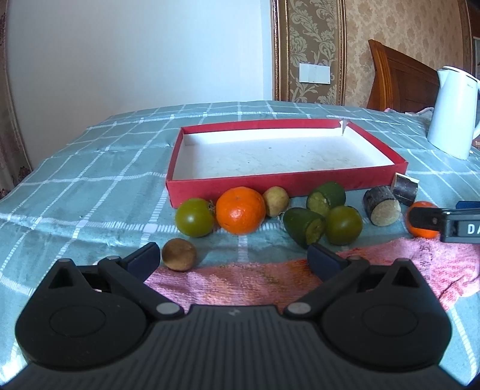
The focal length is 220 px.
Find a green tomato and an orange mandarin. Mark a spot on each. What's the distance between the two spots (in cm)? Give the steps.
Green tomato: pixel (195, 217), depth ≈ 18.2 cm
Orange mandarin: pixel (241, 210), depth ≈ 18.1 cm
Offset in the image plane ≈ 3.8 cm
Depth offset = 18.2 - 18.1 = 0.1 cm
Straight-line distance = sqrt(offset in the image plane^2 + depth offset^2) = sqrt(3.8^2 + 0.1^2) = 3.8 cm
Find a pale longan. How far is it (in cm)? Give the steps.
Position in the image: (276, 201)
Edge pixels: (274, 186), (279, 215)
Span in pixels = sqrt((279 - 274)^2 + (215 - 186)^2) = 29 px
Actual span ≈ 2.8 cm
Depth = focal length * actual span / span in pixels = 220 * 2.8 / 29 = 21.2 cm
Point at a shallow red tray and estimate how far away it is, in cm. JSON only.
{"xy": [282, 183], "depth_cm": 22.2}
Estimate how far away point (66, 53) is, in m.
0.609
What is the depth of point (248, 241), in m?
0.189
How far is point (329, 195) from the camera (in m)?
0.197
